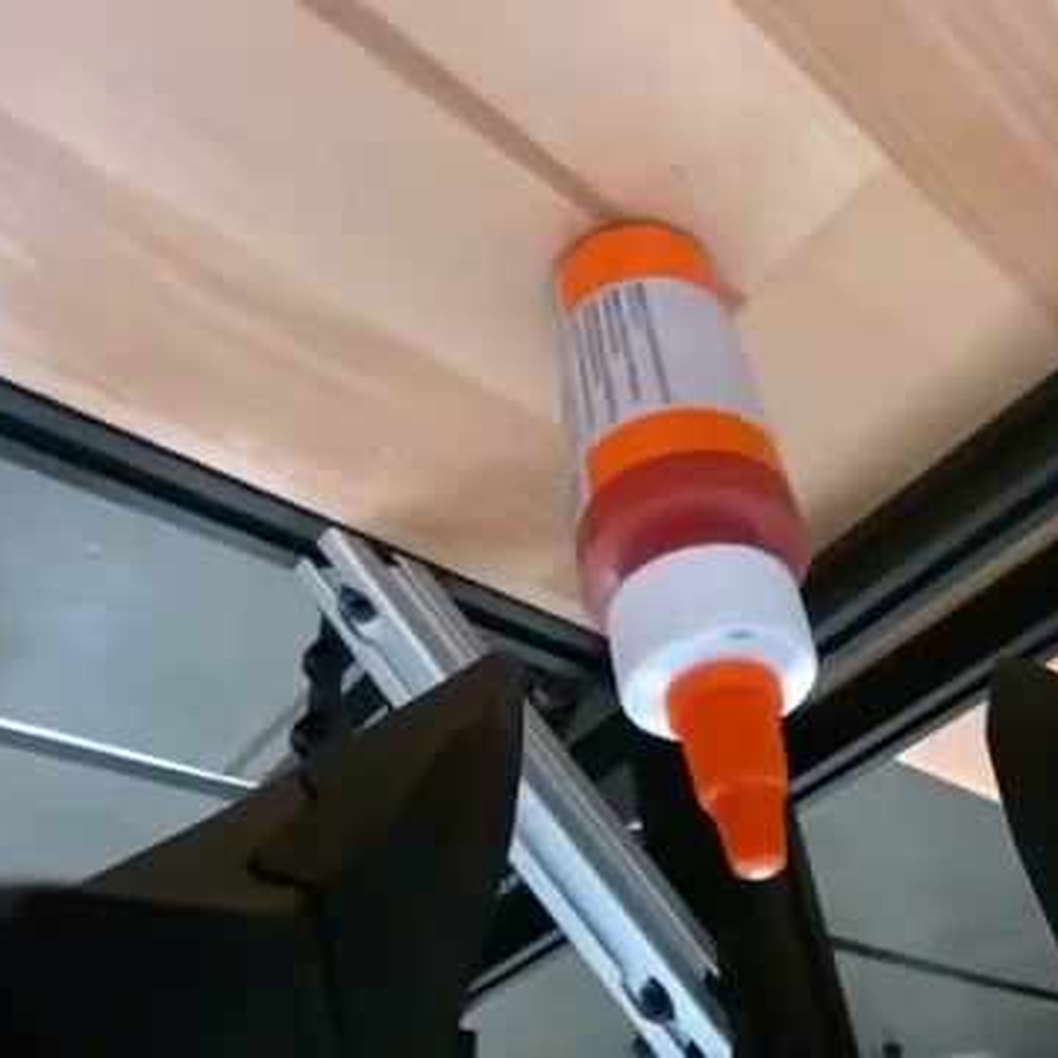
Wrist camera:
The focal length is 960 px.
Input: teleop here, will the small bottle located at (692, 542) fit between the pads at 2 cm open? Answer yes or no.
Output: No.
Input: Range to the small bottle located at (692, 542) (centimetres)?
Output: 13.4 cm.
